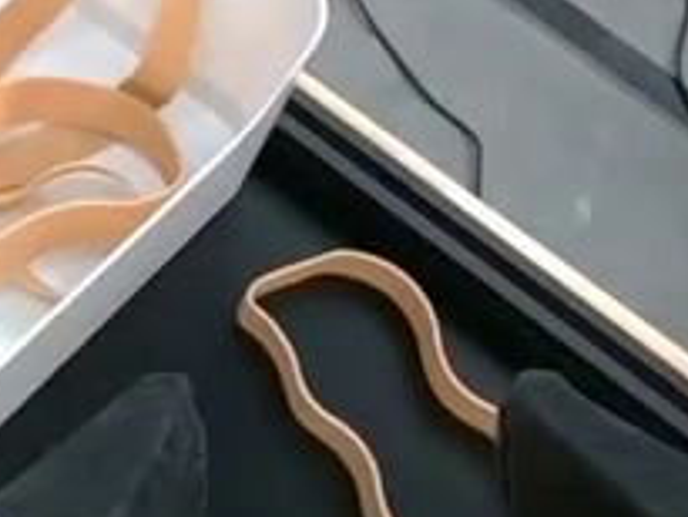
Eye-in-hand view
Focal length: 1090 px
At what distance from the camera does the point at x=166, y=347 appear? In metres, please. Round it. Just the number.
0.34

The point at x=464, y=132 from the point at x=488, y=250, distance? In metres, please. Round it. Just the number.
1.20

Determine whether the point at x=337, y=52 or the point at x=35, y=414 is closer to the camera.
point at x=35, y=414

